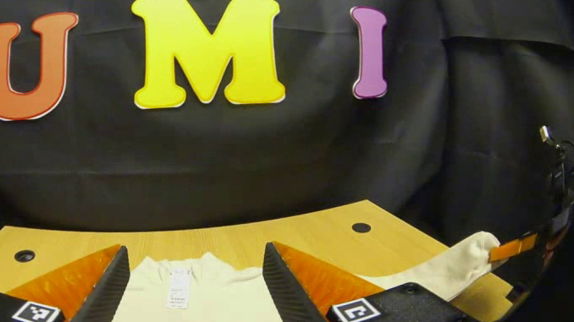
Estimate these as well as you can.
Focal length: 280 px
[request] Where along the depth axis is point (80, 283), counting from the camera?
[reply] 8.0 centimetres
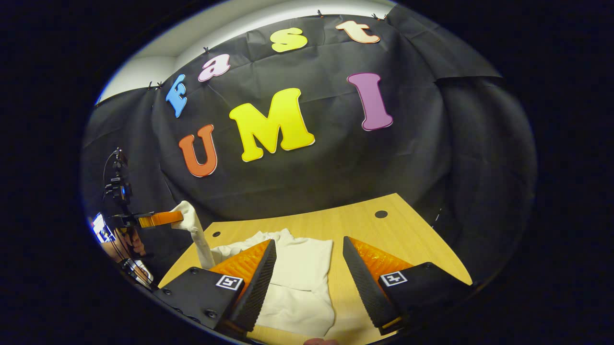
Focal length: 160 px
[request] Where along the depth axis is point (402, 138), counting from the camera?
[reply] 61.4 centimetres
